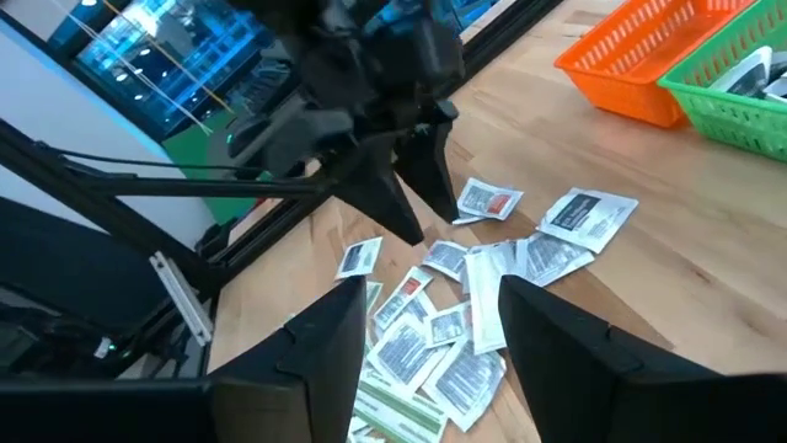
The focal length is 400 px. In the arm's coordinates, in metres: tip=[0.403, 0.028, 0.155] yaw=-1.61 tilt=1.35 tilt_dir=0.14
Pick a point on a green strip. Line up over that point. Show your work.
Green strip: pixel (400, 406)
Going straight down, the gripper lands: below the image
Gap right in the image ~ -0.131 m
Gap up in the image ~ 0.072 m
Image right, in the arm's axes = (cos(yaw), sin(yaw)) = (cos(-1.61), sin(-1.61)) = (-0.039, -0.999)
Image up, in the arm's axes = (-sin(yaw), cos(yaw)) = (0.999, -0.039)
Move = gap right * image right + gap up * image up = -0.131 * (-0.039, -0.999) + 0.072 * (0.999, -0.039) = (0.077, 0.128) m
Target = tip + move = (0.403, 0.028) + (0.077, 0.128) = (0.480, 0.156) m
Length of the move = sqrt(0.077**2 + 0.128**2) = 0.149 m
Lined up to begin with (within 0.02 m)? 0.149 >= 0.02, so no
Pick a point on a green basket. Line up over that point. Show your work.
Green basket: pixel (739, 121)
Going straight down, the gripper lands: below the image
Gap right in the image ~ 0.142 m
Gap up in the image ~ 0.146 m
Image right, in the arm's axes = (cos(yaw), sin(yaw)) = (cos(-1.61), sin(-1.61)) = (-0.039, -0.999)
Image up, in the arm's axes = (-sin(yaw), cos(yaw)) = (0.999, -0.039)
Move = gap right * image right + gap up * image up = 0.142 * (-0.039, -0.999) + 0.146 * (0.999, -0.039) = (0.140, -0.148) m
Target = tip + move = (0.403, 0.028) + (0.140, -0.148) = (0.543, -0.120) m
Length of the move = sqrt(0.140**2 + (-0.148)**2) = 0.204 m
Lined up to begin with (within 0.02 m)? 0.204 >= 0.02, so no
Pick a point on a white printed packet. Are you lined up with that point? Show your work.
White printed packet: pixel (585, 217)
Going straight down, the gripper lands: below the image
Gap right in the image ~ 0.043 m
Gap up in the image ~ 0.163 m
Image right, in the arm's axes = (cos(yaw), sin(yaw)) = (cos(-1.61), sin(-1.61)) = (-0.039, -0.999)
Image up, in the arm's axes = (-sin(yaw), cos(yaw)) = (0.999, -0.039)
Move = gap right * image right + gap up * image up = 0.043 * (-0.039, -0.999) + 0.163 * (0.999, -0.039) = (0.161, -0.049) m
Target = tip + move = (0.403, 0.028) + (0.161, -0.049) = (0.564, -0.021) m
Length of the move = sqrt(0.161**2 + (-0.049)**2) = 0.168 m
Lined up (within 0.02 m)? 0.168 >= 0.02, so no
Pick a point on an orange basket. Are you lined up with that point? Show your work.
Orange basket: pixel (652, 32)
Going straight down, the gripper lands: below the image
Gap right in the image ~ 0.174 m
Gap up in the image ~ 0.316 m
Image right, in the arm's axes = (cos(yaw), sin(yaw)) = (cos(-1.61), sin(-1.61)) = (-0.039, -0.999)
Image up, in the arm's axes = (-sin(yaw), cos(yaw)) = (0.999, -0.039)
Move = gap right * image right + gap up * image up = 0.174 * (-0.039, -0.999) + 0.316 * (0.999, -0.039) = (0.309, -0.186) m
Target = tip + move = (0.403, 0.028) + (0.309, -0.186) = (0.712, -0.158) m
Length of the move = sqrt(0.309**2 + (-0.186)**2) = 0.361 m
Lined up (within 0.02 m)? 0.361 >= 0.02, so no
